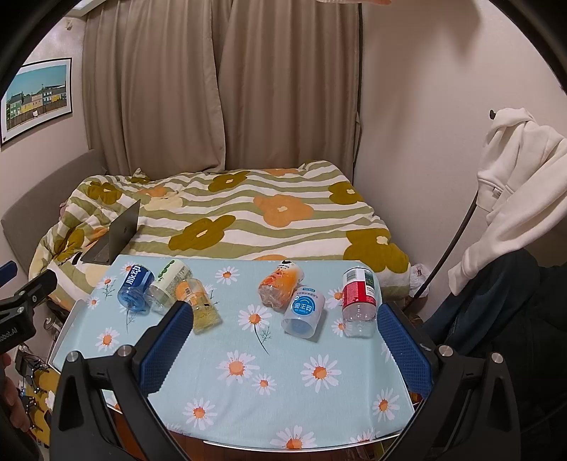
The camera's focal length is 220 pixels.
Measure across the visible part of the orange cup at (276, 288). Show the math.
Physical size ≈ 10.0 cm
Endpoints: (267, 306), (291, 262)
Apparent size = √((291 - 267)² + (306 - 262)²) = 50 px
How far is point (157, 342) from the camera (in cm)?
7.2
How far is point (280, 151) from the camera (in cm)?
155.5
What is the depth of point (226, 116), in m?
1.31
